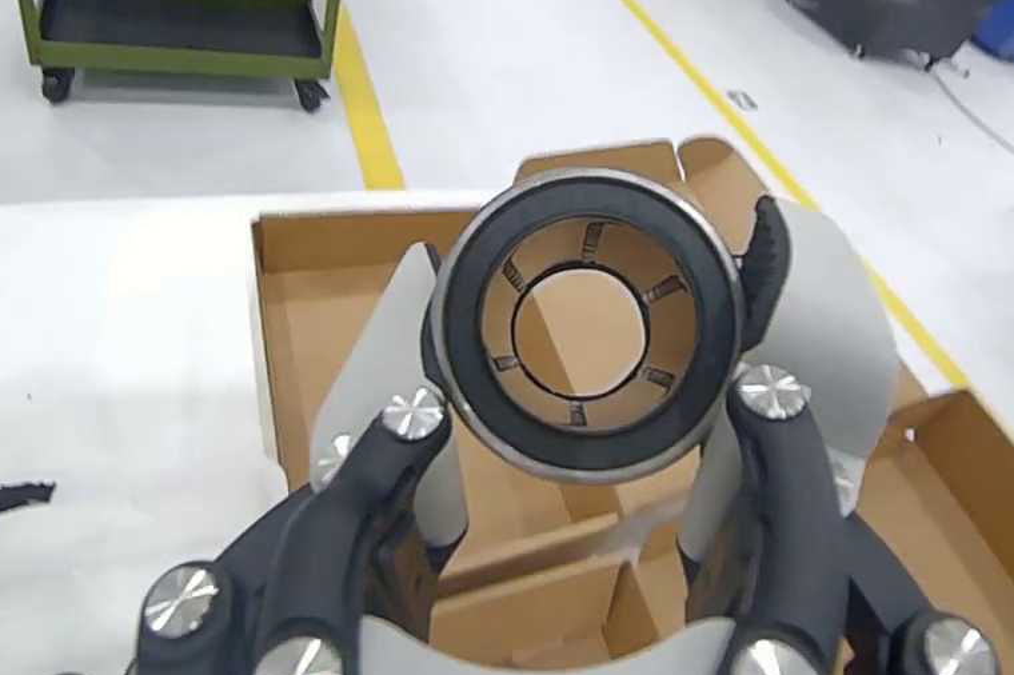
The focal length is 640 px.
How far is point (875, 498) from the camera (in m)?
0.392
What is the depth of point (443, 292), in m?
0.106
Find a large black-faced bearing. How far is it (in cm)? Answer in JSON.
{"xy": [631, 230], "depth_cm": 10.9}
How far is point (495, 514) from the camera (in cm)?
47.4
